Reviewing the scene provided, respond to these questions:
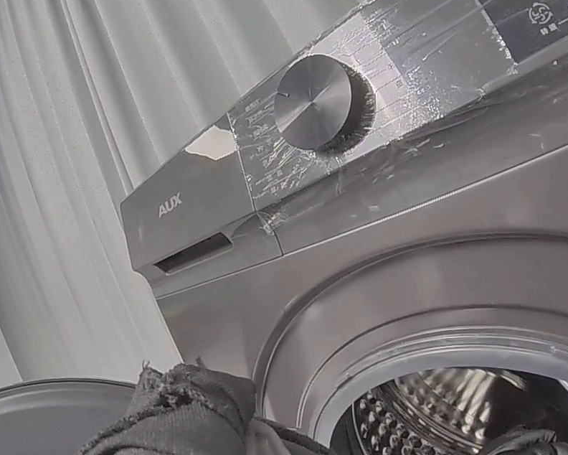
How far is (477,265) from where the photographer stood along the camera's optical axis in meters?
0.221

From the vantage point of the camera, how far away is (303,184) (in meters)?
0.255

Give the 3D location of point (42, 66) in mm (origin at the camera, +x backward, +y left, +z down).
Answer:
(-1438, 1114, -770)

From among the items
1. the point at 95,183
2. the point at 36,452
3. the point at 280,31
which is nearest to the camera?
the point at 36,452

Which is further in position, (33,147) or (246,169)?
(33,147)

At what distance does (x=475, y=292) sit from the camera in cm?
22.7

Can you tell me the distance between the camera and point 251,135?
0.926ft

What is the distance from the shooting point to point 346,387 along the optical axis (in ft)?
0.974

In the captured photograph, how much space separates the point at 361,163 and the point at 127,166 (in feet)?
3.663

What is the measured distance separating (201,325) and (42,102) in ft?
5.555

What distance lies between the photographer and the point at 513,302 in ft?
0.704

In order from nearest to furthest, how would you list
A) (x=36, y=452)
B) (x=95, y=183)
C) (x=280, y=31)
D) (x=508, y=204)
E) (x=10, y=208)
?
(x=508, y=204) → (x=36, y=452) → (x=280, y=31) → (x=95, y=183) → (x=10, y=208)

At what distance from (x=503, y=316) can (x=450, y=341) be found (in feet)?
0.124

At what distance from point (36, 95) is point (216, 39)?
3.979 ft

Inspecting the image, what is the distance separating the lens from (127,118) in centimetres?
113.6

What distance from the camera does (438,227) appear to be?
22.0cm

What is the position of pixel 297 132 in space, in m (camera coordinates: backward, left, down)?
(-0.238, -0.010, -0.061)

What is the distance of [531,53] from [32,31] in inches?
81.53

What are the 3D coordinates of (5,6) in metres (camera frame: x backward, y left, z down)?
(-1.640, 1.626, -1.355)

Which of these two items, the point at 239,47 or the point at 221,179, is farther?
the point at 239,47

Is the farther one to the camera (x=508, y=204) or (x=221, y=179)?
(x=221, y=179)

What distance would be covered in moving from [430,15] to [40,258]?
231.0cm

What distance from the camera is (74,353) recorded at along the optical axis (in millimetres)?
1906
